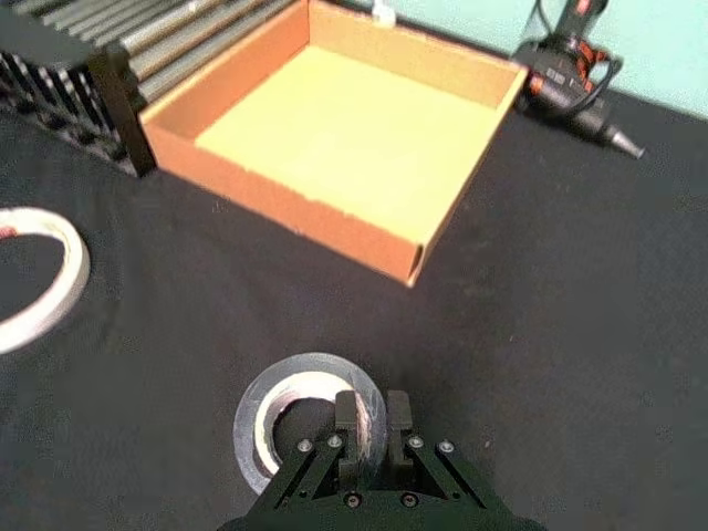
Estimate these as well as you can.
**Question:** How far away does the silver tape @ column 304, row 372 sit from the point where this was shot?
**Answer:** 19.3 centimetres

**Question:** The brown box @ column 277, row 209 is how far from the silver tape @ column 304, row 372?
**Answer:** 11.5 centimetres

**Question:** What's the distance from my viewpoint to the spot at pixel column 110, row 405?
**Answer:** 21.0 centimetres

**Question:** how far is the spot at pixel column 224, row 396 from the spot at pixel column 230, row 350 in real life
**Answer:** 2.5 centimetres

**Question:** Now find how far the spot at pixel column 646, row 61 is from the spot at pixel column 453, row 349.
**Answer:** 32.8 centimetres

